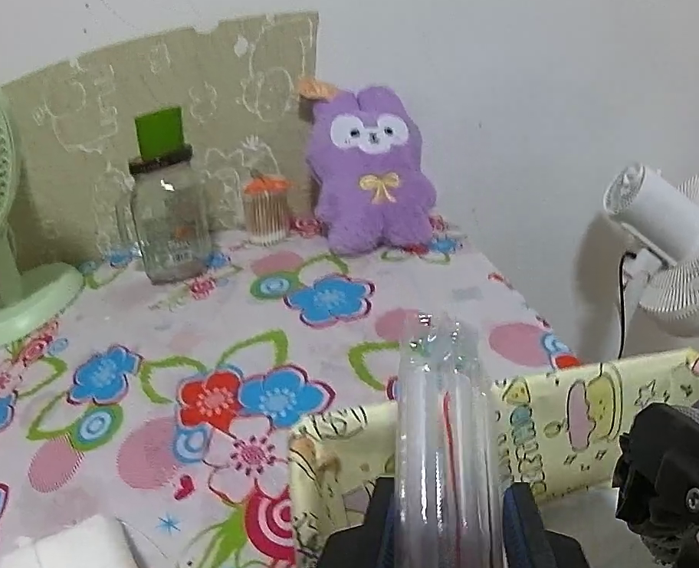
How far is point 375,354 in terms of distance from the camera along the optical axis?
1.184ft

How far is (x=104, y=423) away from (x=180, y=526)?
0.125 meters

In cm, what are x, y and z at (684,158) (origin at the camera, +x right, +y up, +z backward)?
(59.7, 26.7, -69.6)

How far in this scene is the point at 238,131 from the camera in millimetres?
586

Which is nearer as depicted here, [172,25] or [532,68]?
[172,25]

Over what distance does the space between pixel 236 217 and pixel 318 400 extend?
0.385 m

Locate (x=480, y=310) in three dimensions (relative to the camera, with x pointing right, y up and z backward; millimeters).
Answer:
(116, -23, -409)

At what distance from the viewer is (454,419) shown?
0.314 ft

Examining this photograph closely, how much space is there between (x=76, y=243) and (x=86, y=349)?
0.860 ft

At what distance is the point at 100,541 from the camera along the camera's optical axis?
0.653ft

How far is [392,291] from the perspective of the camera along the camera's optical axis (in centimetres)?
44.8

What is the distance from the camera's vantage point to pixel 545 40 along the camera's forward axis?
1.907 ft

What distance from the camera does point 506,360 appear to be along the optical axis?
13.45 inches

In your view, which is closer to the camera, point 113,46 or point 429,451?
point 429,451

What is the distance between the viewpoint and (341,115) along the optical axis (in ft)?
1.774

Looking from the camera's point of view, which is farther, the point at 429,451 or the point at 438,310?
the point at 438,310

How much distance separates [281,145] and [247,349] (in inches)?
12.77
